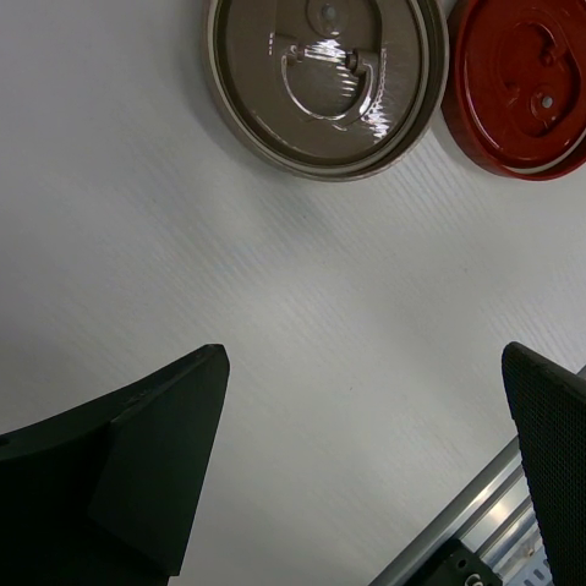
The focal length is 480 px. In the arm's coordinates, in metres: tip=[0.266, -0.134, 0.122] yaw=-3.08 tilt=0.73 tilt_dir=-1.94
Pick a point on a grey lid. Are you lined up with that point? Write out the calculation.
Grey lid: pixel (328, 85)
Spot straight below the gripper: (288, 288)
Gap right in the picture ≈ 0.021 m
Gap up in the picture ≈ 0.100 m
Picture right, in the arm's axes = (cos(yaw), sin(yaw)) = (cos(-3.08), sin(-3.08)) = (-0.998, -0.062)
Picture up, in the arm's axes = (-sin(yaw), cos(yaw)) = (0.062, -0.998)
Move = gap right · picture right + gap up · picture up = 0.021 · (-0.998, -0.062) + 0.100 · (0.062, -0.998) = (-0.015, -0.101) m
Goal = tip + move = (0.266, -0.134) + (-0.015, -0.101) = (0.251, -0.235) m
Length of the move = √((-0.015)² + (-0.101)²) = 0.102 m
Lined up (within 0.02 m)? 0.102 ≥ 0.02, so no
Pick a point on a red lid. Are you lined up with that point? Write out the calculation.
Red lid: pixel (540, 66)
Spot straight below the gripper: (288, 288)
Gap right in the picture ≈ 0.146 m
Gap up in the picture ≈ 0.117 m
Picture right, in the arm's axes = (cos(yaw), sin(yaw)) = (cos(-3.08), sin(-3.08)) = (-0.998, -0.062)
Picture up, in the arm's axes = (-sin(yaw), cos(yaw)) = (0.062, -0.998)
Move = gap right · picture right + gap up · picture up = 0.146 · (-0.998, -0.062) + 0.117 · (0.062, -0.998) = (-0.138, -0.126) m
Goal = tip + move = (0.266, -0.134) + (-0.138, -0.126) = (0.128, -0.260) m
Length of the move = √((-0.138)² + (-0.126)²) = 0.187 m
Lined up (within 0.02 m)? 0.187 ≥ 0.02, so no
